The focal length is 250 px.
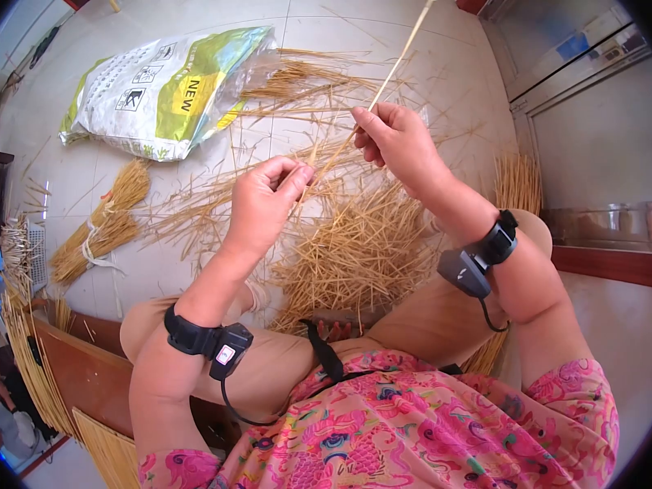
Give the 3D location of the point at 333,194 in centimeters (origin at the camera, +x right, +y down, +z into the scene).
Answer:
(2.2, -14.0, 68.9)

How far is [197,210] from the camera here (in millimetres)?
682

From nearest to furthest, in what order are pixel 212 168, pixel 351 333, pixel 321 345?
pixel 321 345 → pixel 351 333 → pixel 212 168

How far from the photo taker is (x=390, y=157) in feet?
0.747

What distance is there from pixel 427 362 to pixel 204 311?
0.363 meters

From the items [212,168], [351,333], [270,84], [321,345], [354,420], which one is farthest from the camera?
[212,168]

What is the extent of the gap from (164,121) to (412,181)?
0.739 meters

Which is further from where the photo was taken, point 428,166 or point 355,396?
point 355,396

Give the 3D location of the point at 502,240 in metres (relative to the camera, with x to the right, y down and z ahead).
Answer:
(0.181, -0.002, 0.210)

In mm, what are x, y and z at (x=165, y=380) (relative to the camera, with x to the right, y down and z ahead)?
(-168, 146, 196)

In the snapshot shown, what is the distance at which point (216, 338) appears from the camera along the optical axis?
0.780ft

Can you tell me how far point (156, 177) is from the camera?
67.1cm

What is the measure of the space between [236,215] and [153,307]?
7.77 inches

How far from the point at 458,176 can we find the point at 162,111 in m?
0.934

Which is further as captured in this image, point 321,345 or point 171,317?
point 321,345

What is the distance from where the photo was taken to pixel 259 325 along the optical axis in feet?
2.242

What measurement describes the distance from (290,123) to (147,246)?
2.025 feet

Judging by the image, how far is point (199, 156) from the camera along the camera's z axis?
67.5cm

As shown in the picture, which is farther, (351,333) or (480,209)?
(351,333)

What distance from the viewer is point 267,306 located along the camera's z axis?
0.695 metres

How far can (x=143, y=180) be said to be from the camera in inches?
24.18

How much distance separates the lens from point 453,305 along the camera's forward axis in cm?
34.1

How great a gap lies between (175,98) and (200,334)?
72.0cm
